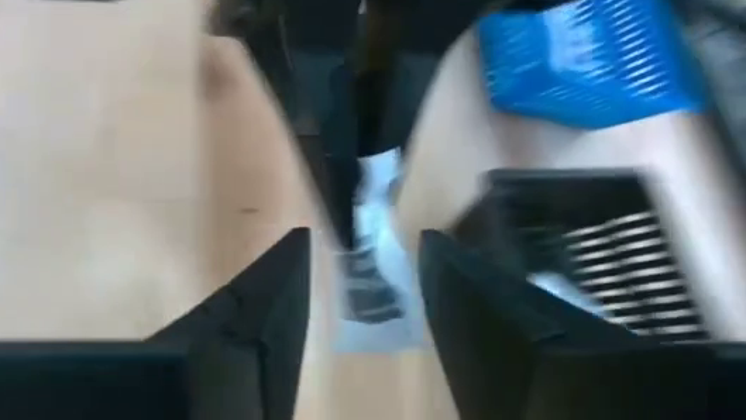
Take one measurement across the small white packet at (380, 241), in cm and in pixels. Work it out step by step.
Physical size ≈ 5.8 cm
Endpoints: (380, 154), (380, 351)
Size in pixels = 351 - 154 = 197 px
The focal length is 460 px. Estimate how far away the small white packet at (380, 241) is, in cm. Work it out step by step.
Depth = focal length · physical size / size in pixels = 460 · 5.8 / 197 = 13.5 cm
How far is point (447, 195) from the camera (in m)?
0.248
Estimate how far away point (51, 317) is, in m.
0.159
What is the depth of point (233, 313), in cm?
6.5
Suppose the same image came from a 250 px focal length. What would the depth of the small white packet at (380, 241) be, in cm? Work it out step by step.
Depth = focal length · physical size / size in pixels = 250 · 5.8 / 197 = 7.4 cm
